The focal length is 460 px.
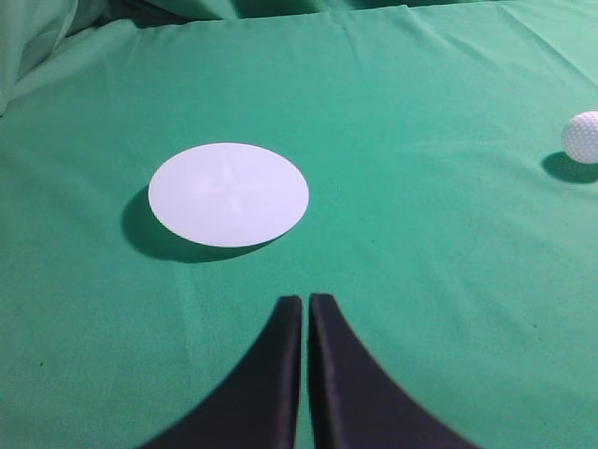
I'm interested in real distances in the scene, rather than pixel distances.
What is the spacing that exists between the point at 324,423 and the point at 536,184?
332 millimetres

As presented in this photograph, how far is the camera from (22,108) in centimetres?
46.1

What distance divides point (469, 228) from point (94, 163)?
0.302 metres

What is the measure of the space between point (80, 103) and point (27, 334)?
28.2cm

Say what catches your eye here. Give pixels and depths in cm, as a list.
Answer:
- round white plate (229, 195): 34.2 cm

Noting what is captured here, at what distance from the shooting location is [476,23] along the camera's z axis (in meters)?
0.599

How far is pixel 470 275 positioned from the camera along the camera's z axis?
0.285 m

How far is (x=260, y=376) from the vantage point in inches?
3.12

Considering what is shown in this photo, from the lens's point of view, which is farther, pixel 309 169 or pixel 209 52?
pixel 209 52

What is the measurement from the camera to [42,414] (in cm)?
22.6

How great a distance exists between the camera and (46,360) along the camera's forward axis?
249mm

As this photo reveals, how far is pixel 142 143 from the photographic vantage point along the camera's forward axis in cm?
41.1

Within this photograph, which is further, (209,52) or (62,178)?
(209,52)

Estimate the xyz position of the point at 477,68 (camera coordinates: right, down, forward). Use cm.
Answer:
(19.3, -15.1, 50.0)

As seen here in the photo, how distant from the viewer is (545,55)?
517 mm

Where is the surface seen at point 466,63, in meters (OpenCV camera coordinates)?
(0.185, -0.161, 0.512)

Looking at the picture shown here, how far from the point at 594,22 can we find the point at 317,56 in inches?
14.13

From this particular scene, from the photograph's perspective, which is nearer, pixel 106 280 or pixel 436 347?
pixel 436 347
